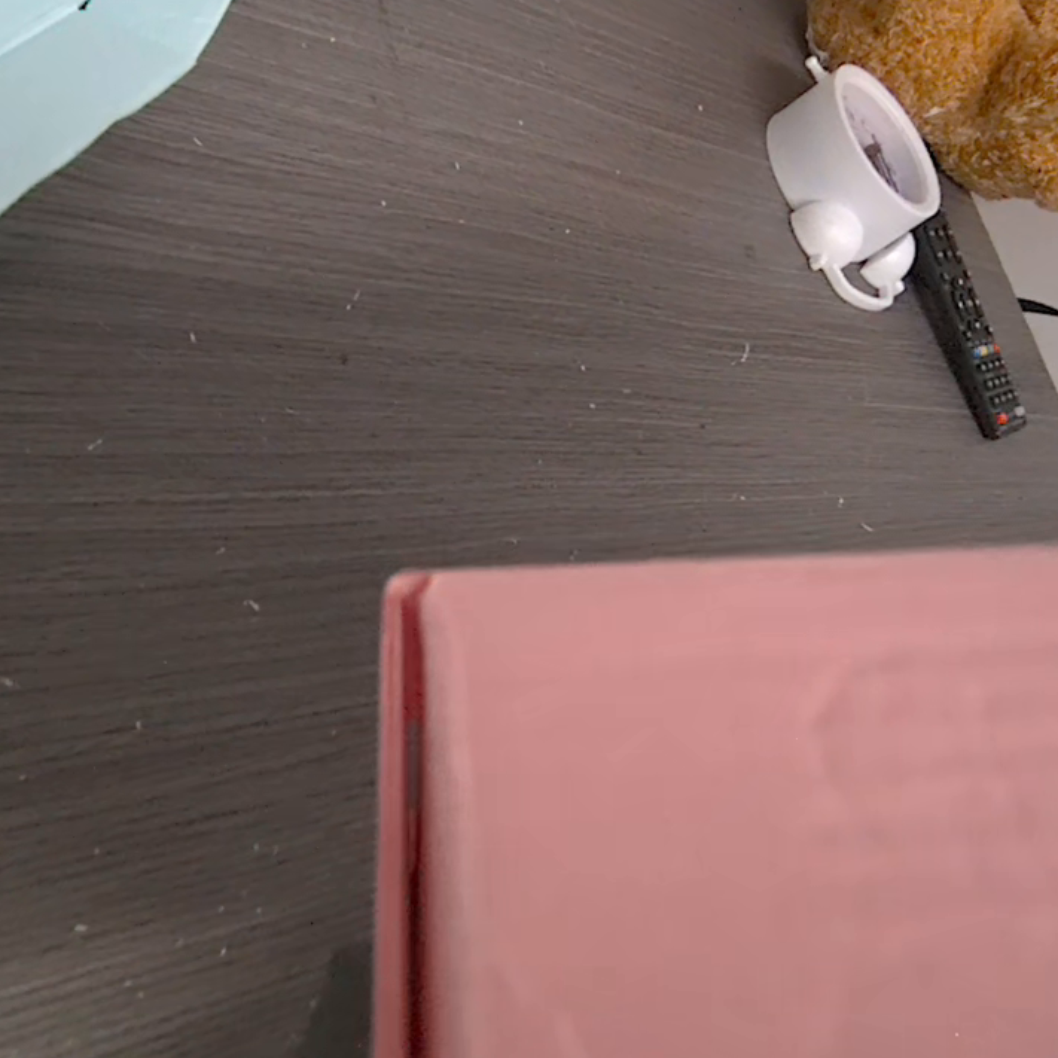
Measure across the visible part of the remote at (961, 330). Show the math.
True span ≈ 12.0 cm
Edges: (918, 224), (1004, 435)
Span in pixels = √((1004 - 918)² + (435 - 224)²) = 228 px
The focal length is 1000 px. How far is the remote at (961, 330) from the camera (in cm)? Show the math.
Depth = focal length × true span / span in pixels = 1000 × 12.0 / 228 = 52.6 cm
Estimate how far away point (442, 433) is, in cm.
31.4
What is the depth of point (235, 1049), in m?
0.210
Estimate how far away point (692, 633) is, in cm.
7.3
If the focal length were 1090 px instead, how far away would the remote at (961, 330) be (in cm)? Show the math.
Depth = focal length × true span / span in pixels = 1090 × 12.0 / 228 = 57.4 cm
